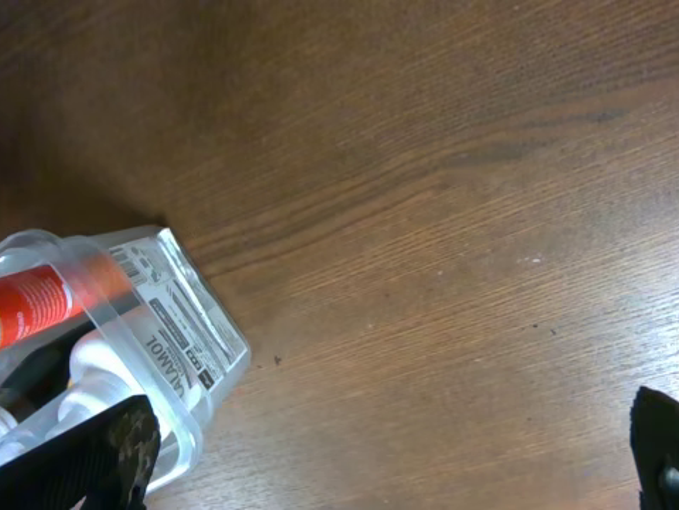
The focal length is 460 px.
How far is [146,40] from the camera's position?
279mm

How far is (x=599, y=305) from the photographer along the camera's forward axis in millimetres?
257

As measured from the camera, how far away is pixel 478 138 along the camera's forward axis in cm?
25.0

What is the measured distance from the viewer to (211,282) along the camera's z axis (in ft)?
1.011

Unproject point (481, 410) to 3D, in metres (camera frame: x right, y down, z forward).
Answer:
(0.092, 0.100, 0.289)

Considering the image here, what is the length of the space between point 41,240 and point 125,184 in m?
0.103

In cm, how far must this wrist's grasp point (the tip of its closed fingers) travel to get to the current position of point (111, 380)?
16.3

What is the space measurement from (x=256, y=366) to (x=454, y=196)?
17.3 cm

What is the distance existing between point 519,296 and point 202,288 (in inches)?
7.72

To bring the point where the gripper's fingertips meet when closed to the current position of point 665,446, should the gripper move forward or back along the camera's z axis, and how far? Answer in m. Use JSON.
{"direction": "back", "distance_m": 0.022}

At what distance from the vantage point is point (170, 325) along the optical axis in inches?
9.84

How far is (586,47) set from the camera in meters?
0.228

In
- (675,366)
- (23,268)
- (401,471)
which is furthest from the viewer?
(401,471)

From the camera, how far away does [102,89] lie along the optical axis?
29.3 cm

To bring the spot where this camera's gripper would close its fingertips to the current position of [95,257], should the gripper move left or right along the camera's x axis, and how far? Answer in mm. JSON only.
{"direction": "left", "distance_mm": 121}

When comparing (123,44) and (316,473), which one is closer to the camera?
(123,44)

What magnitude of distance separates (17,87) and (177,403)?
23.1 cm

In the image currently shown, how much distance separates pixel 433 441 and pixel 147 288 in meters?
0.201

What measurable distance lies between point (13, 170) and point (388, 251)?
25.5 cm

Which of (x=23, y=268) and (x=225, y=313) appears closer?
(x=23, y=268)

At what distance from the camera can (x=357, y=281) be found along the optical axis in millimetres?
286

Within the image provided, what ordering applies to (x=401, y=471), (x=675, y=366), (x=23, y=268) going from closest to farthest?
(x=23, y=268) < (x=675, y=366) < (x=401, y=471)

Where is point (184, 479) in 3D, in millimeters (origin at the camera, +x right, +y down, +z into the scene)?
(-115, 168, 353)

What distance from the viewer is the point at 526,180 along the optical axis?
0.250m

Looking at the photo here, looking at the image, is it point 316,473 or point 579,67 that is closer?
point 579,67

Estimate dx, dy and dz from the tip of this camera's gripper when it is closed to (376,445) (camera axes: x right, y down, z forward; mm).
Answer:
(18, 95, 217)

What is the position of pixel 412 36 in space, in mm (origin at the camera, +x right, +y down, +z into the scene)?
(40, -119, 246)
